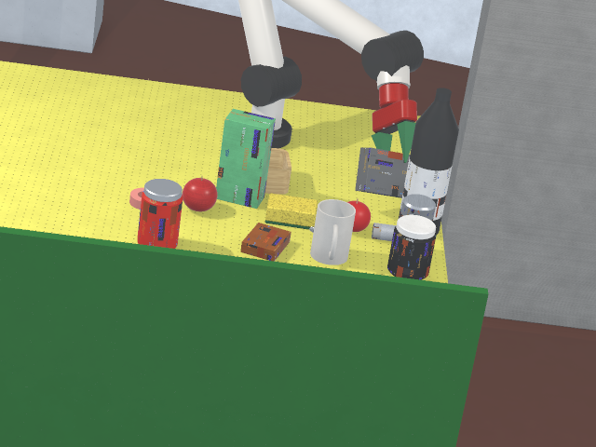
how wide would u say the box at x=245, y=157 is
0.10 m

What is the depth value of the bottle?
3.56 m

